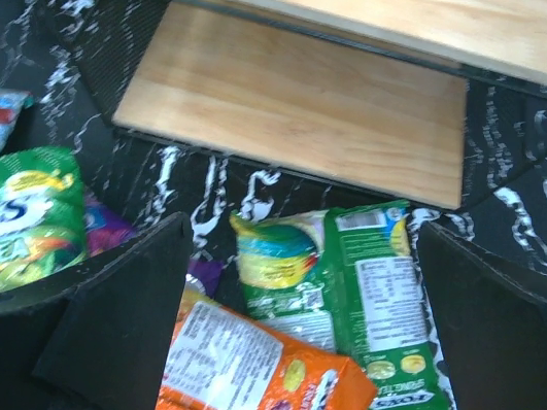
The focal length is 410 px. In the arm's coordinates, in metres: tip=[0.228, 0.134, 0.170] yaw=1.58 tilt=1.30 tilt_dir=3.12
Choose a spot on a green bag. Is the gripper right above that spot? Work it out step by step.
Green bag: pixel (329, 278)
Where the gripper would land: (281, 290)
Offset right in the picture ≈ 0.032 m
Offset up in the picture ≈ 0.008 m
Picture right, in the arm's axes = (cos(yaw), sin(yaw)) = (cos(1.58), sin(1.58)) = (-0.009, 1.000)
Picture up, in the arm's axes = (-sin(yaw), cos(yaw)) = (-1.000, -0.009)
Move = offset right * picture right + offset up * picture up = 0.032 * (-0.009, 1.000) + 0.008 * (-1.000, -0.009) = (-0.008, 0.032) m
Target = tip + move = (0.228, 0.134) + (-0.008, 0.032) = (0.220, 0.166) m
Distance to move = sqrt((-0.008)^2 + 0.032^2) = 0.033 m
Lined up (within 0.02 m)? 0.033 >= 0.02, so no
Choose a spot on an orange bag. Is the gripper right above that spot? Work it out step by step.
Orange bag: pixel (233, 370)
Where the gripper would land: (281, 290)
Offset right in the picture ≈ -0.027 m
Offset up in the picture ≈ -0.049 m
Picture right, in the arm's axes = (cos(yaw), sin(yaw)) = (cos(1.58), sin(1.58)) = (-0.009, 1.000)
Picture up, in the arm's axes = (-sin(yaw), cos(yaw)) = (-1.000, -0.009)
Move = offset right * picture right + offset up * picture up = -0.027 * (-0.009, 1.000) + (-0.049) * (-1.000, -0.009) = (0.049, -0.027) m
Target = tip + move = (0.228, 0.134) + (0.049, -0.027) = (0.277, 0.107) m
Distance to move = sqrt(0.049^2 + (-0.027)^2) = 0.056 m
Lined up (within 0.02 m)? 0.056 >= 0.02, so no
